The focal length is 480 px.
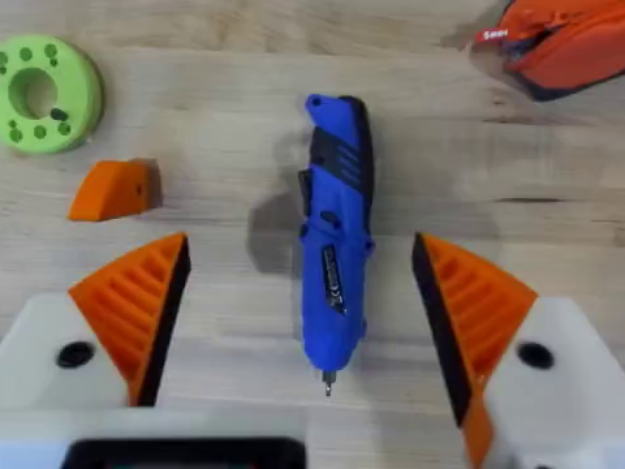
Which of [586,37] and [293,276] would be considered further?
[293,276]

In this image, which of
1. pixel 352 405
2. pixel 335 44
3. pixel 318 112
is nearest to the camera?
pixel 318 112

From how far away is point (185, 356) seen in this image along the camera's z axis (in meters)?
0.394

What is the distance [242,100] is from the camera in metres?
0.367

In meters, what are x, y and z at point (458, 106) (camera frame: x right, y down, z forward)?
(0.112, -0.098, 0.366)

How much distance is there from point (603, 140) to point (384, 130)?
166 mm

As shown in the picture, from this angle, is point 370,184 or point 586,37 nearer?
point 586,37

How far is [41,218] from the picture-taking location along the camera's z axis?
0.380m

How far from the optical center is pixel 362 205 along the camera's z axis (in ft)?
1.122

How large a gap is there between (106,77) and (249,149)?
0.408 ft

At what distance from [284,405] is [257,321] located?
0.076 m

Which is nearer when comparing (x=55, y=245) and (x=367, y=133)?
(x=367, y=133)

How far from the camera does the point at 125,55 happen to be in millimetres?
363

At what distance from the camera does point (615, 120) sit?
36.6cm

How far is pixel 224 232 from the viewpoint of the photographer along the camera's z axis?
0.380 meters

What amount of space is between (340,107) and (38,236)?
0.264 metres

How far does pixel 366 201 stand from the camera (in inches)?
13.58

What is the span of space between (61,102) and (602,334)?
45.6 cm

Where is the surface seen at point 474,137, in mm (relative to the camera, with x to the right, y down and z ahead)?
(124, -75, 369)

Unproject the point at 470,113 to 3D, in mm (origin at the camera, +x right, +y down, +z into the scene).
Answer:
(121, -92, 366)

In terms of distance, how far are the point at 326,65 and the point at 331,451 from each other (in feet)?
1.032

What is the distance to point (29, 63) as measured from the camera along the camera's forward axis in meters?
0.344

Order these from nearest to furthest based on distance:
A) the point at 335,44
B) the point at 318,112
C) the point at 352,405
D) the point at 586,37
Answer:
the point at 586,37
the point at 318,112
the point at 335,44
the point at 352,405
